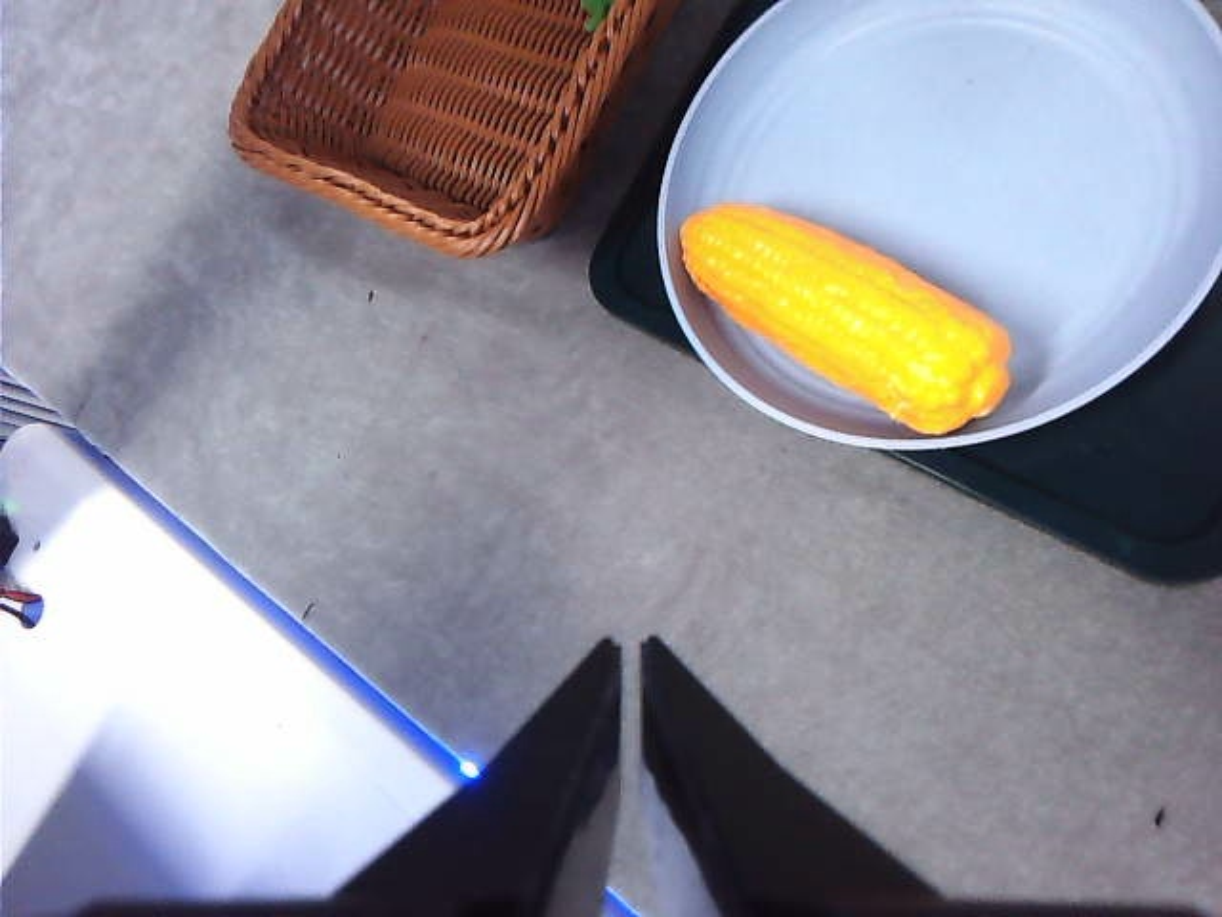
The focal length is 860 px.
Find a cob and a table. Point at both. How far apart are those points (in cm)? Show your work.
Cob: pixel (841, 316), depth: about 29.1 cm
Table: pixel (384, 440), depth: about 41.5 cm
Difference across the image: about 19.3 cm
Depth difference = 41.5 - 29.1 = 12.4 cm
Distance = sqrt(difference across the image^2 + depth difference^2) = sqrt(19.3^2 + 12.4^2) = 22.9 cm
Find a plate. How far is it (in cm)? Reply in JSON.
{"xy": [1070, 115], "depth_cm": 31.7}
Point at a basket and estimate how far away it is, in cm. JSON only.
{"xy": [449, 106], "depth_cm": 44.1}
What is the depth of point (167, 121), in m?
0.55
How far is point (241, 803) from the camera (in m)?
0.40
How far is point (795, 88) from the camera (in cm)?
36.2
